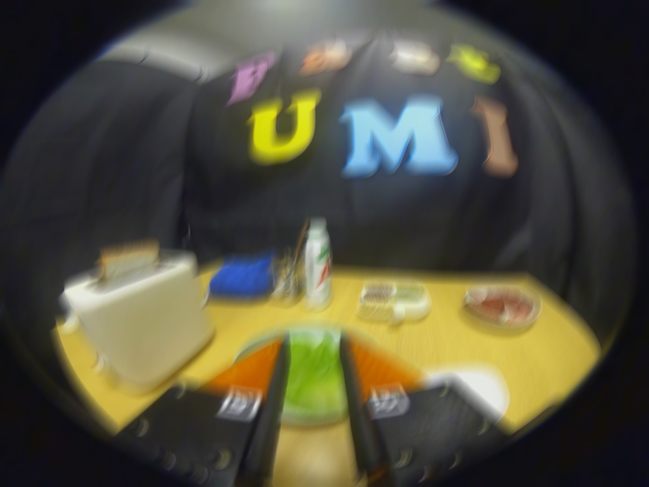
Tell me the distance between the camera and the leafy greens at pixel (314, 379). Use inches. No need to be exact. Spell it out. Nine inches
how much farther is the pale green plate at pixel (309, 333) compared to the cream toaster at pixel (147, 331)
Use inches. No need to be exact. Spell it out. Six inches
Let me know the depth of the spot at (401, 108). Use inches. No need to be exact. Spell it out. Twenty-three inches
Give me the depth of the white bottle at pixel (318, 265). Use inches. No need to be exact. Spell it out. Nineteen inches
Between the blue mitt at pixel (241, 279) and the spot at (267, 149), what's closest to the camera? The blue mitt at pixel (241, 279)
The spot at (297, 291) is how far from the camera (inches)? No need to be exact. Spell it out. Twenty-one inches
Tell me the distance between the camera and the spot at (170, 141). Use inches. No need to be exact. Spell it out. Thirty-one inches
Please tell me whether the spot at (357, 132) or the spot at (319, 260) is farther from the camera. The spot at (357, 132)
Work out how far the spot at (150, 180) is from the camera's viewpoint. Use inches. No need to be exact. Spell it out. Thirty inches
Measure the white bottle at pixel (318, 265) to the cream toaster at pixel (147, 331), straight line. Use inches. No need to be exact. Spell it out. Fourteen inches
